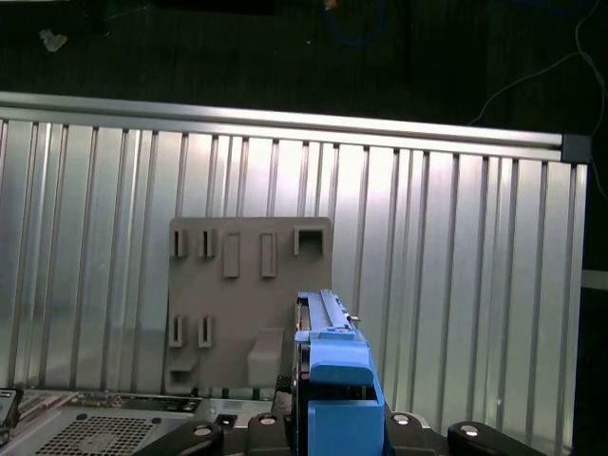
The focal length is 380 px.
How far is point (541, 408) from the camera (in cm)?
48.9
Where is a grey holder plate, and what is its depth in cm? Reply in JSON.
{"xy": [249, 305], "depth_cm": 47.6}
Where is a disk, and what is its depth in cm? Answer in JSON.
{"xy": [332, 370], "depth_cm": 10.6}
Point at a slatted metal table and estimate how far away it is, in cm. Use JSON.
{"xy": [457, 265], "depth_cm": 49.0}
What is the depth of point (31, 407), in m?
0.422
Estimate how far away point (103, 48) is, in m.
1.310
